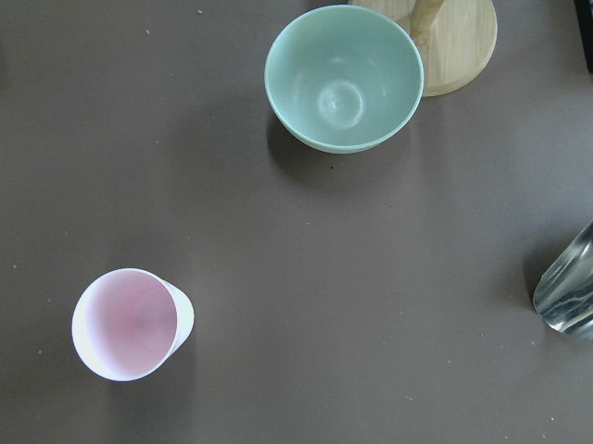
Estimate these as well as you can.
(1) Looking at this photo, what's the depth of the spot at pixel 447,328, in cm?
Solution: I'd say 37.6 centimeters.
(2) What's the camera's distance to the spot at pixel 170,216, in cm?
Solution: 39.9 centimeters from the camera.
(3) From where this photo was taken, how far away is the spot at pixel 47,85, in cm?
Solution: I'd say 42.6 centimeters.
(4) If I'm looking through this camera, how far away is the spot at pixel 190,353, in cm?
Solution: It's roughly 37.6 centimeters from the lens.
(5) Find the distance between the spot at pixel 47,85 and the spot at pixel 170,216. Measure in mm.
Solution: Estimated: 187 millimeters.
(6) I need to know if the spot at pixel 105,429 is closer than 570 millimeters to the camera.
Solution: Yes
